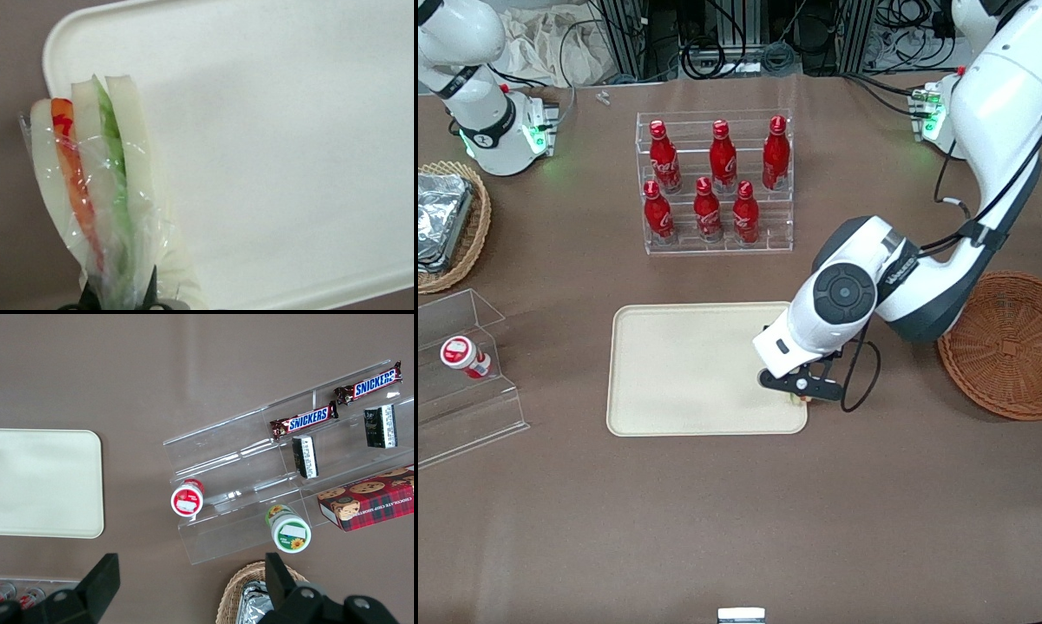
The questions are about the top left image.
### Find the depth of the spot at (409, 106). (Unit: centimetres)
about 30.5 cm

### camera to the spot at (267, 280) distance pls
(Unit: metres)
about 0.317 m

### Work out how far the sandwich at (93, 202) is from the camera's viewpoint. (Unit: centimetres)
about 13.8 cm

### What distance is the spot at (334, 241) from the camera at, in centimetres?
about 32.1 cm

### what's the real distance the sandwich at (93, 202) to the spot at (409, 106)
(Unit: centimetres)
about 26.5 cm

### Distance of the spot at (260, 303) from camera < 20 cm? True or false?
false

